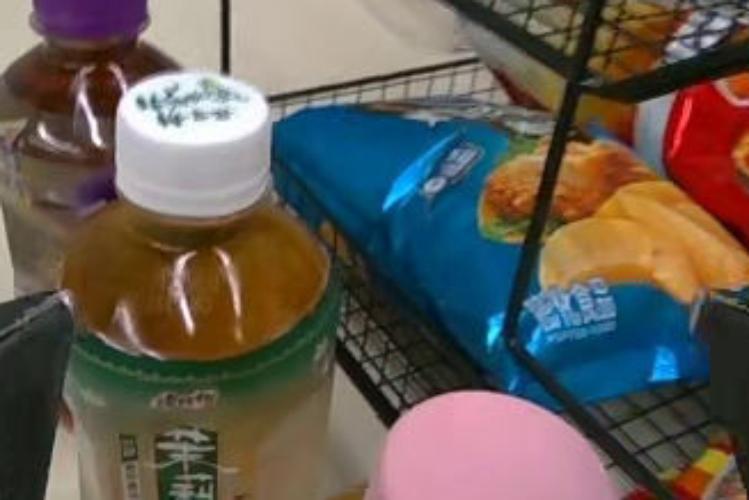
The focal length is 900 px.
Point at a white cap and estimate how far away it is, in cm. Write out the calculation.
Pixel: (193, 141)
Edge pixels: (117, 144), (269, 144)
Span in the image = 269 - 117 = 152 px
Actual span ~ 2.9 cm
Distance = focal length * actual span / span in the image = 900 * 2.9 / 152 = 17.2 cm
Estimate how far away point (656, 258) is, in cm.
26.0
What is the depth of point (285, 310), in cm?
18.0
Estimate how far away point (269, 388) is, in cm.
18.0
